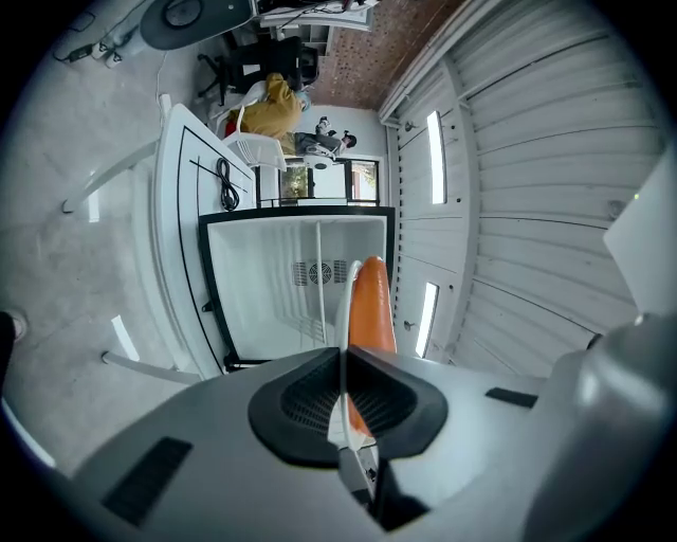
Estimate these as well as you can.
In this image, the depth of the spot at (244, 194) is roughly 58.2 centimeters.
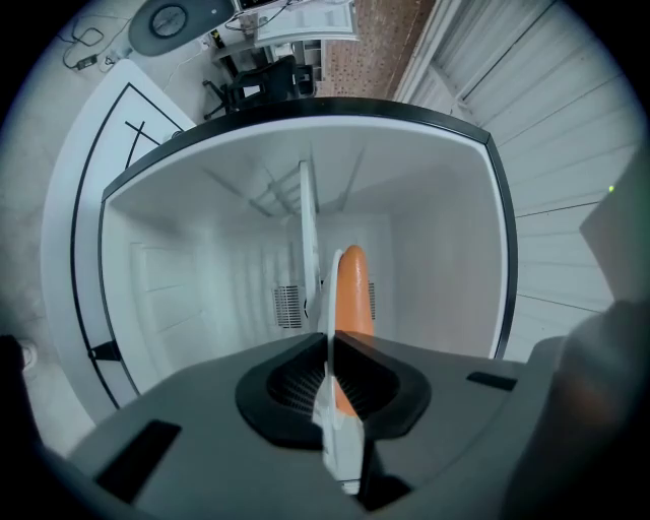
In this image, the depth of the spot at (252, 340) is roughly 27.9 centimeters.
